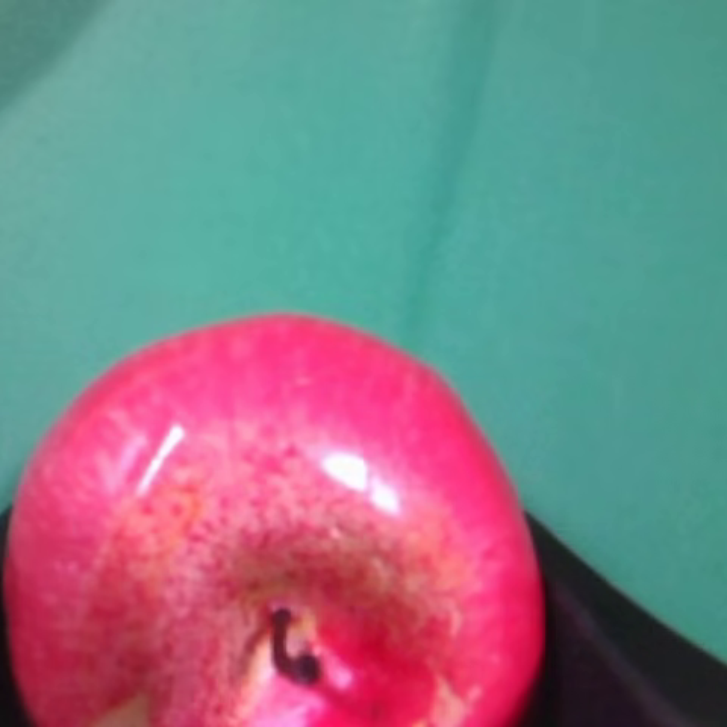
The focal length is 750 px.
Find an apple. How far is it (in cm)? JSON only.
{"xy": [268, 533], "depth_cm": 8.3}
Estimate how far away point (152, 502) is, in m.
0.08
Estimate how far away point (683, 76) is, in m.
0.16
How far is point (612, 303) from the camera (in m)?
0.16
